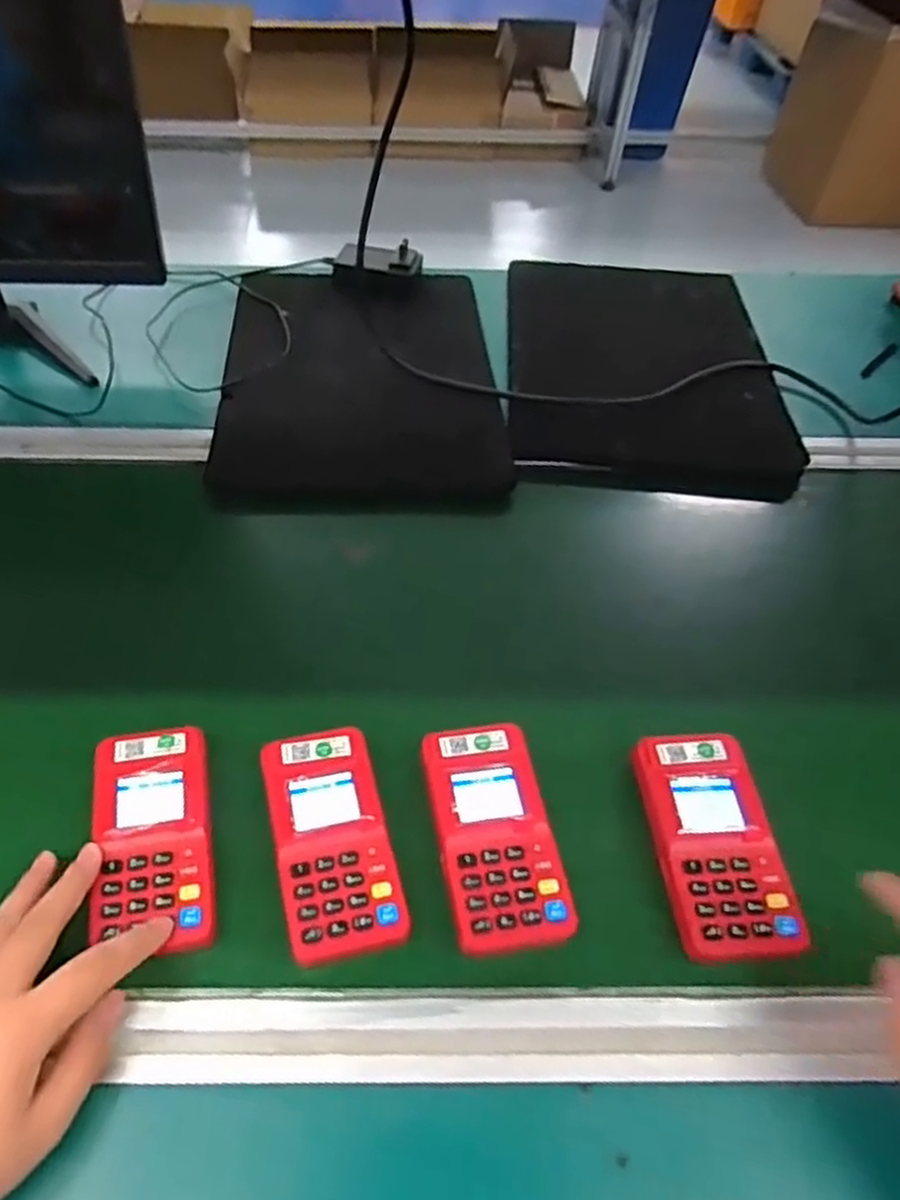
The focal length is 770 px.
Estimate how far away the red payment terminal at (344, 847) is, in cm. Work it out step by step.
Opposite edges: (306, 735), (355, 957)
Physical size ~ 12.5 cm
Apparent size = sqrt((355 - 306)**2 + (957 - 735)**2) = 227 px
Distance from the camera = focal length * physical size / apparent size = 770 * 12.5 / 227 = 42.4 cm
